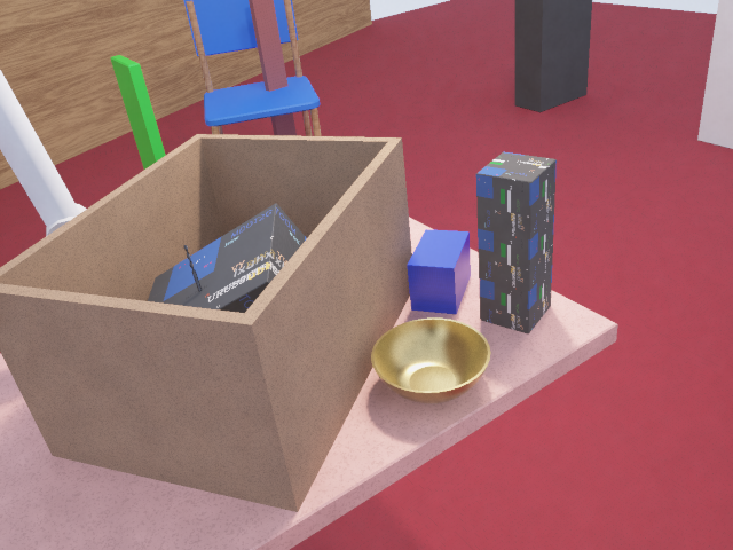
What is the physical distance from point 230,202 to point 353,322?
33.3 centimetres

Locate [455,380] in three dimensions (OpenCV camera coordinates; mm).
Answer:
(101, 121, 766)

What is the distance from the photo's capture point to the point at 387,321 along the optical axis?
848mm

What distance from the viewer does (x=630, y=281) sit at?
83.01 inches

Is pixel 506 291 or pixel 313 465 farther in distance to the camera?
pixel 506 291

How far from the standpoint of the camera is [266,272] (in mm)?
687

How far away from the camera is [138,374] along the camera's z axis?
0.608m

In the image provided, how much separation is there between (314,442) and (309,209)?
1.210 ft

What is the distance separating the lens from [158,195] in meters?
0.852

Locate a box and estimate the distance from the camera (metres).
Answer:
[515, 240], 0.772 metres

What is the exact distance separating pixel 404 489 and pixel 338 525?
169 millimetres

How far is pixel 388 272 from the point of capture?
2.741 ft

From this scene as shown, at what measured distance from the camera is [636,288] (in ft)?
6.803

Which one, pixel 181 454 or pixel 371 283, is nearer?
pixel 181 454

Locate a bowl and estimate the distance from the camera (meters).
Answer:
[431,359], 0.801 meters

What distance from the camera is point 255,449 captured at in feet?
1.997

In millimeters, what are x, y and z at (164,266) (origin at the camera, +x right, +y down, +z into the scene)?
(-263, -11, 875)

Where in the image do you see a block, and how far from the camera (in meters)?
(439, 272), 0.855 meters

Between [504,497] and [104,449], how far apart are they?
100.3 cm

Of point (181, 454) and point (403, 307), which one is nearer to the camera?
point (181, 454)
